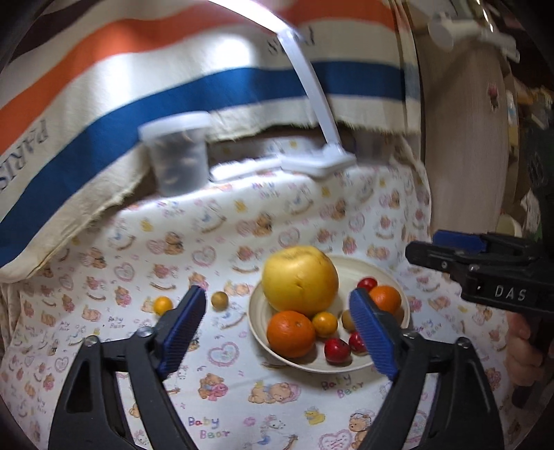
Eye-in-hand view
estimated depth of the cream plate located at (258, 320)	0.234 m
point-to-point distance the cream plate located at (258, 320)–the spot at pixel (421, 334)	0.202 m
distance from camera to the large yellow pomelo located at (300, 279)	0.211 m
the spot at pixel (111, 180) camera depth	0.204 m
Distance (the small yellow citrus located at (324, 324), the spot at pixel (252, 215))	0.174 m
the small yellow citrus located at (324, 324) depth from viewpoint	0.202 m
